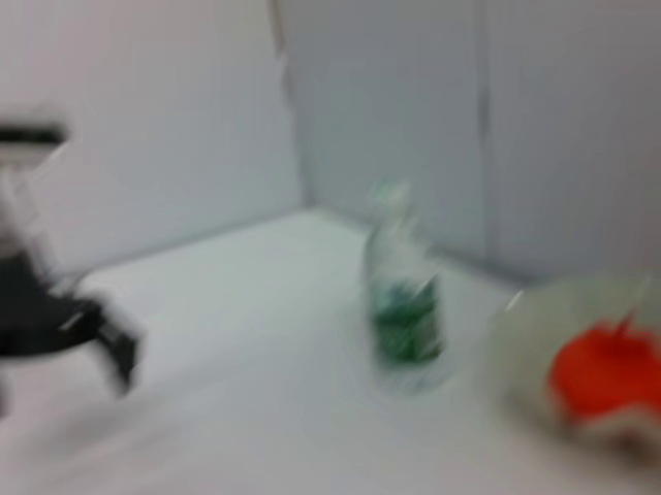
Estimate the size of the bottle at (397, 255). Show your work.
Real span: about 17.4 cm
Edge pixels: (388, 182), (415, 390)
Apparent span = sqrt((415 - 388)^2 + (390 - 182)^2) = 210 px
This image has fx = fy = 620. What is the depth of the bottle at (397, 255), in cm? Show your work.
Depth = focal length * real span / apparent span = 620 * 17.4 / 210 = 51.4 cm
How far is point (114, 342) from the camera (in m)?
0.450
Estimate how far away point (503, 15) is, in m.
0.586
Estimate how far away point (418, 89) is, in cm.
71.6
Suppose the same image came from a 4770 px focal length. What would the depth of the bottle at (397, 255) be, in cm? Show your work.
Depth = focal length * real span / apparent span = 4770 * 17.4 / 210 = 395.2 cm
